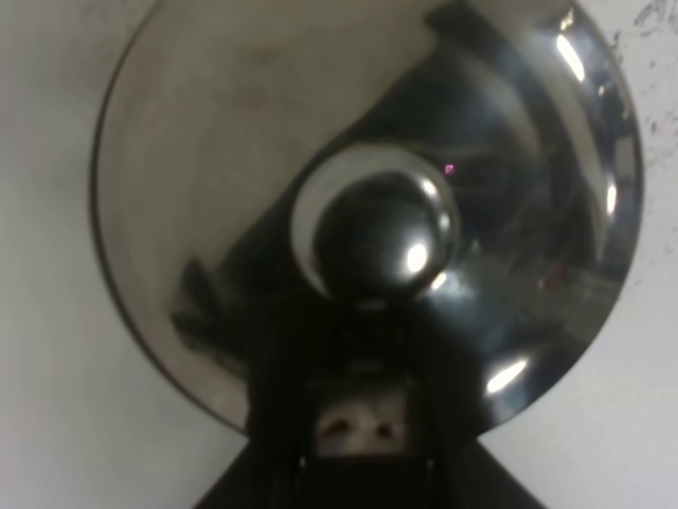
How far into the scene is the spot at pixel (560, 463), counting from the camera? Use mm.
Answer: 192 millimetres
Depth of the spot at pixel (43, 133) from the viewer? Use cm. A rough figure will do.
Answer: 18 centimetres
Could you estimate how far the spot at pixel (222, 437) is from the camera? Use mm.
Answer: 193 millimetres
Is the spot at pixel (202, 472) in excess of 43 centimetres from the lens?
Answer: Nope
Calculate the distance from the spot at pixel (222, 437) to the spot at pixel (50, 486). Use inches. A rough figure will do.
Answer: 2 inches
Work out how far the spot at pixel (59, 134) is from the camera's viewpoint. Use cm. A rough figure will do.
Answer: 18 centimetres
